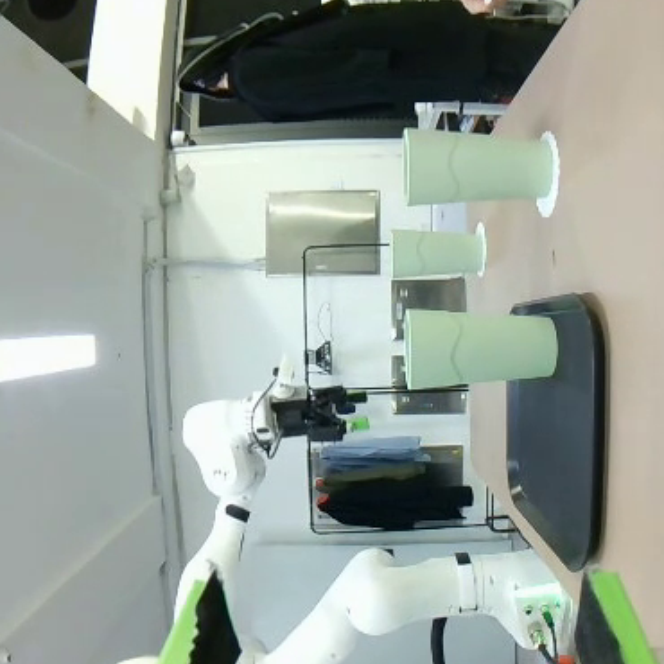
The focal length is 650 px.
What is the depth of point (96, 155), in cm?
307.7
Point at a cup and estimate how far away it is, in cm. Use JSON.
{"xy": [453, 349], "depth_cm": 65.8}
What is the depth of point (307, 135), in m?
4.186
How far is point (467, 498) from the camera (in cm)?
441.9
